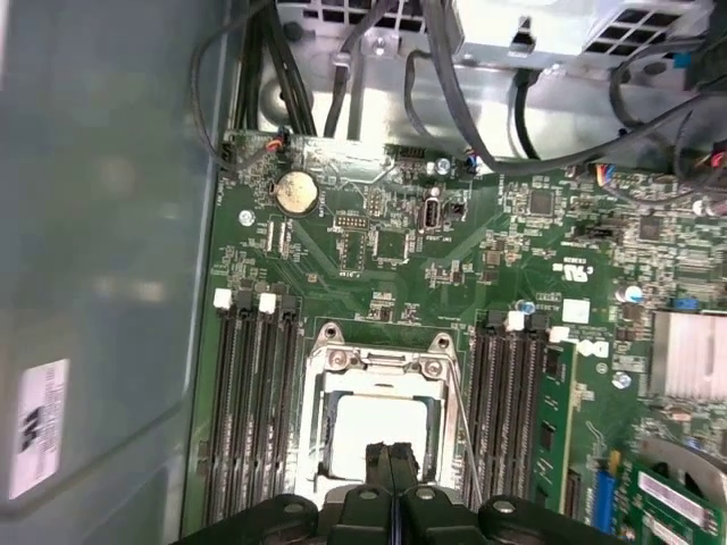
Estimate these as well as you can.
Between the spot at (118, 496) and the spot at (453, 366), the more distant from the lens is the spot at (453, 366).
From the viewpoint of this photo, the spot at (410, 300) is nine inches away.
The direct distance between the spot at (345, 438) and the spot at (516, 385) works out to three inches.
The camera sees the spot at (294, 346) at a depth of nine inches.
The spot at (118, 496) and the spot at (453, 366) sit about six inches from each other.
